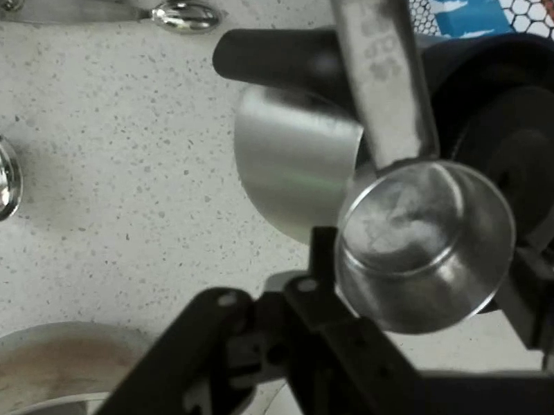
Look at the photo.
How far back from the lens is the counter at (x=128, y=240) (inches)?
Its depth is about 13.3 in.

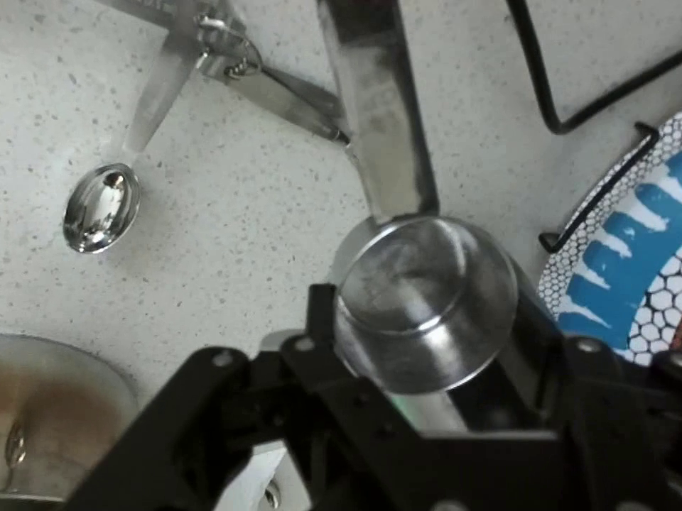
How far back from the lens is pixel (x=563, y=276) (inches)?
Its depth is about 14.9 in.

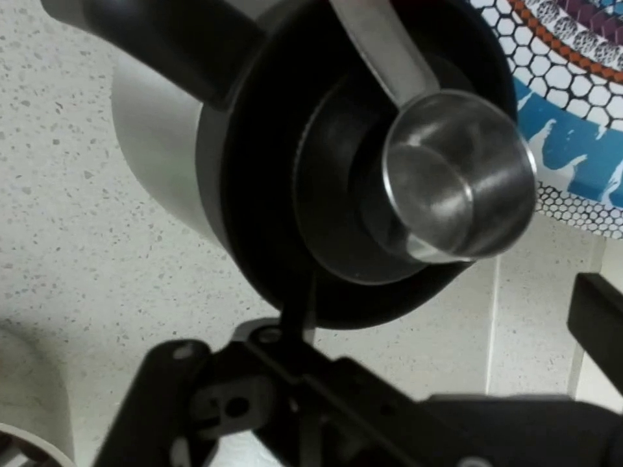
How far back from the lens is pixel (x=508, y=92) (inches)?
Its depth is about 6.9 in.

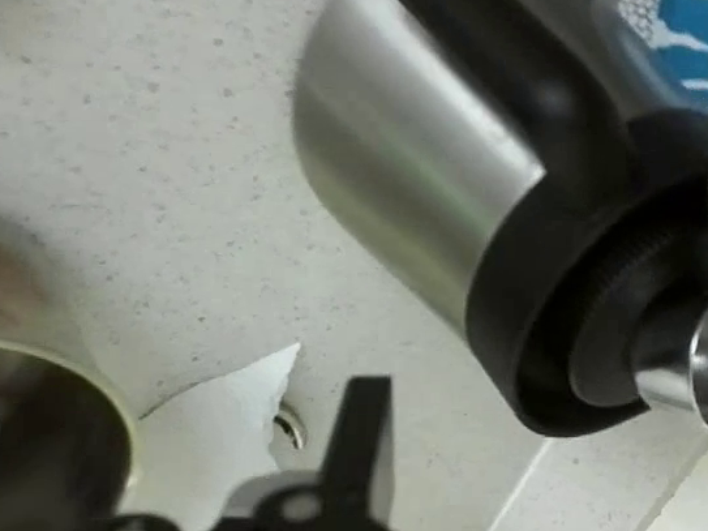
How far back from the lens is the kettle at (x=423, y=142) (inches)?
Its depth is about 13.7 in.

